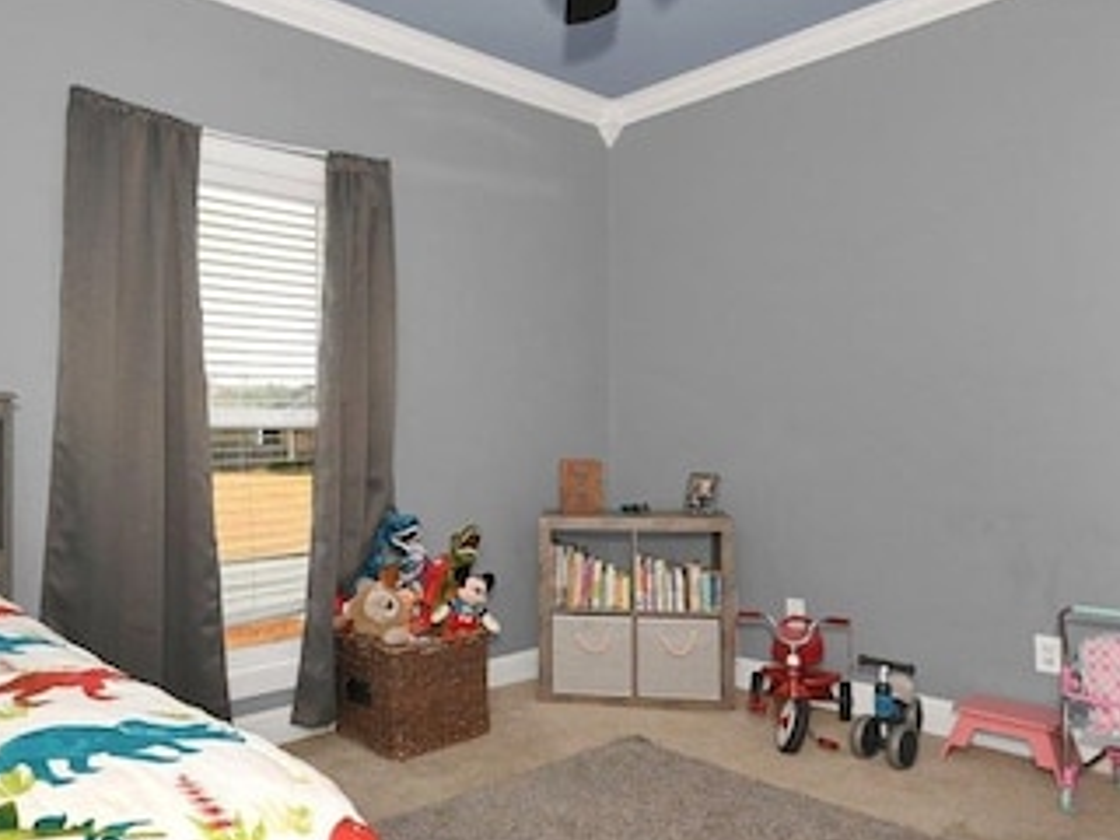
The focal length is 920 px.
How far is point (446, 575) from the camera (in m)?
3.422
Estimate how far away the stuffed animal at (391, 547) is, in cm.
344.1
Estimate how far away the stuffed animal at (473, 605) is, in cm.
342.3
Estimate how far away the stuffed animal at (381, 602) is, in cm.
328.1
